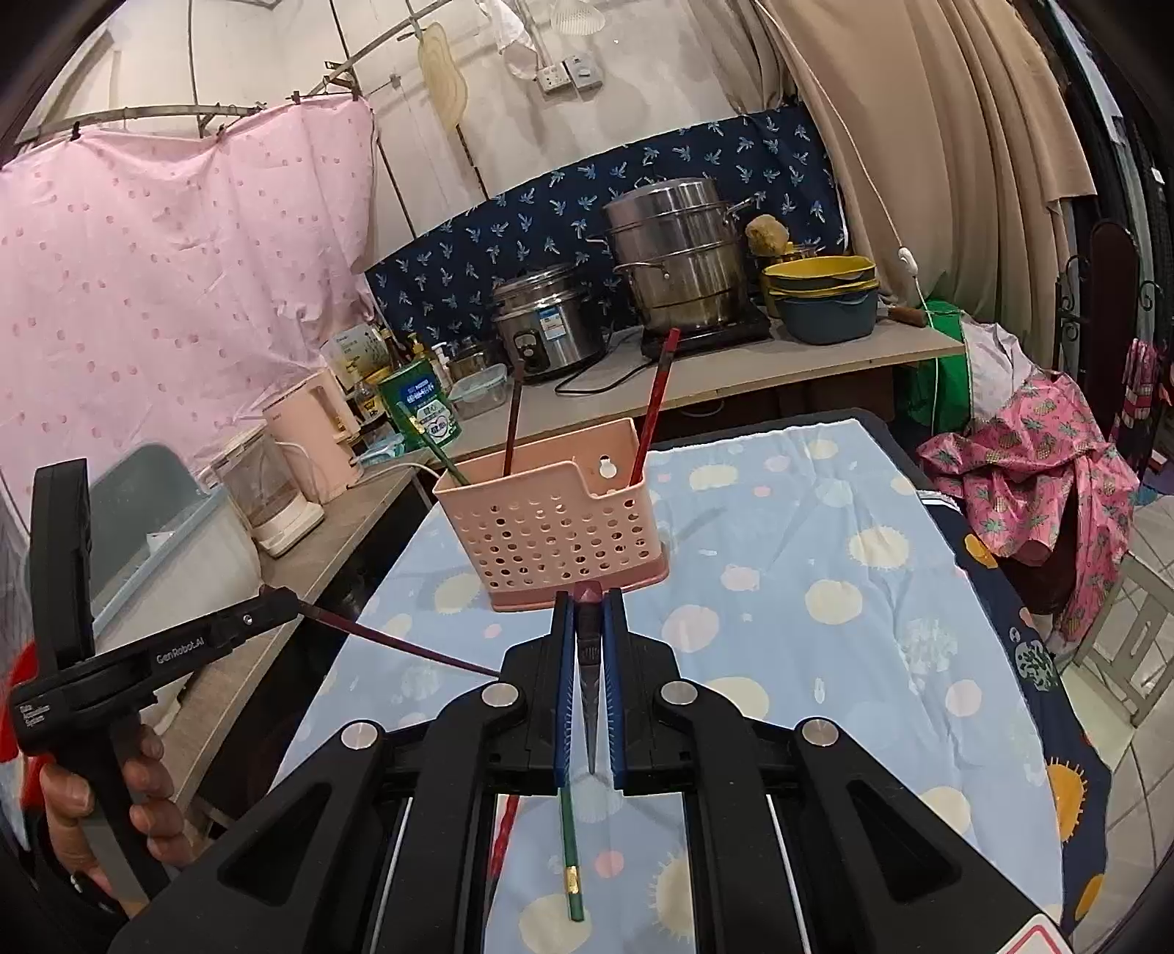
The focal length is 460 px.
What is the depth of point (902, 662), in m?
0.257
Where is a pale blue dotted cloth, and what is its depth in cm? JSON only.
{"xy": [813, 591], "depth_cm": 34.4}
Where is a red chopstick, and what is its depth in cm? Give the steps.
Pixel: (662, 362)
Edges: (631, 485), (674, 327)
Apparent size = √((674 − 631)² + (485 − 327)²) = 164 px
Real size ≈ 14.5 cm
Depth = focal length × real size ÷ apparent size = 460 × 14.5 ÷ 164 = 40.7 cm
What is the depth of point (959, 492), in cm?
68.3
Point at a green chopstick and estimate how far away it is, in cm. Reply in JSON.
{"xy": [569, 846], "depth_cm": 23.0}
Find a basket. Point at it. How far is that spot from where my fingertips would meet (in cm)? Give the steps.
Where the fingertips would meet: at (593, 619), depth ≈ 12.9 cm
Basket: at (556, 525), depth ≈ 39.7 cm
Ahead = object depth − fingertip depth = 39.7 − 12.9 = 26.8 cm
Right of the fingertips ≈ -3.0 cm
Down from the fingertips ≈ -0.9 cm
Total distance = √(ahead² + right² + down²) = √(26.8² + (-3.0)² + (-0.9)²) = 27.0 cm
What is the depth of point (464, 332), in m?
1.374
